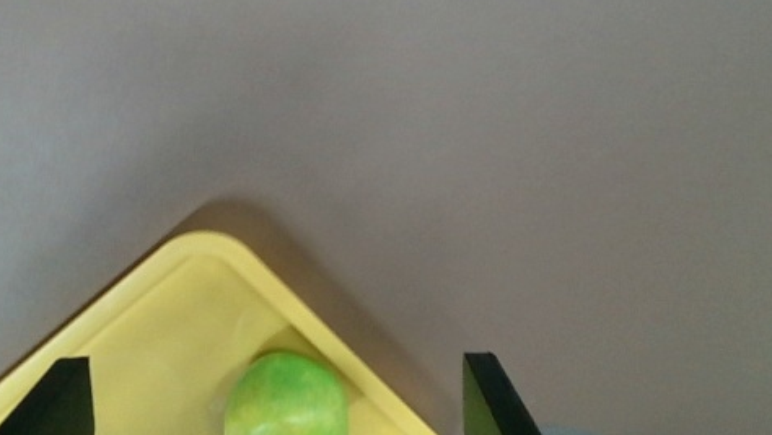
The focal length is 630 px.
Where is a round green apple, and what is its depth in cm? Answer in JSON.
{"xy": [289, 404], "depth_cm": 37.6}
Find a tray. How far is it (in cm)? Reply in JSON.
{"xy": [170, 338], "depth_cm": 42.8}
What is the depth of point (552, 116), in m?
0.397
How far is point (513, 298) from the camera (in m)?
0.437
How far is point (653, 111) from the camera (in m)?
0.399
